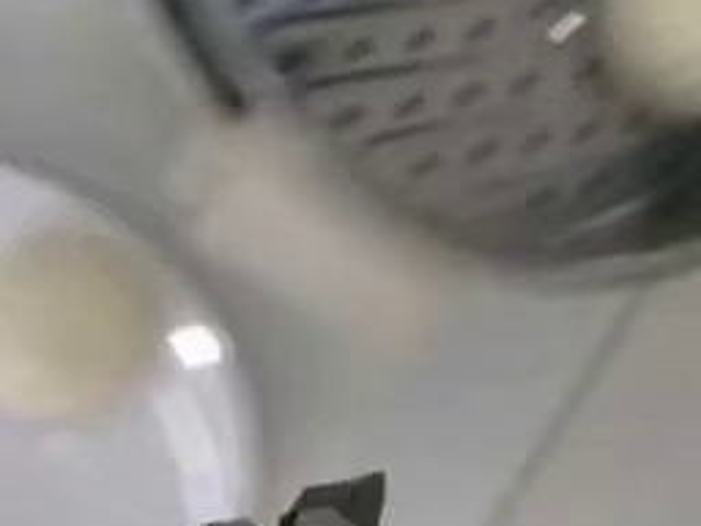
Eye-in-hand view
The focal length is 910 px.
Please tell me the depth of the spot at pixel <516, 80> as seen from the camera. From the lens, the spot at pixel <516, 80> is about 34.9 centimeters away.
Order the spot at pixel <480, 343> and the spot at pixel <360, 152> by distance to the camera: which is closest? Weighing the spot at pixel <480, 343> against the spot at pixel <360, 152> for camera distance, the nearer is the spot at pixel <360, 152>.
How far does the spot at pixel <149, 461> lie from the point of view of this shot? The photo places the spot at pixel <149, 461> at a depth of 47.3 centimeters.
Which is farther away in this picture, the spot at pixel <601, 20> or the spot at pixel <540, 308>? As for the spot at pixel <601, 20> and the spot at pixel <540, 308>, the farther away is the spot at pixel <540, 308>.
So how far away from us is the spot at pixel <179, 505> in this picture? From where the picture was taken, the spot at pixel <179, 505> is about 48.0 centimeters away.
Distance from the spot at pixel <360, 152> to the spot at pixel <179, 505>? A string stretched from the spot at pixel <179, 505> to the spot at pixel <360, 152> would measure 23.6 centimeters.
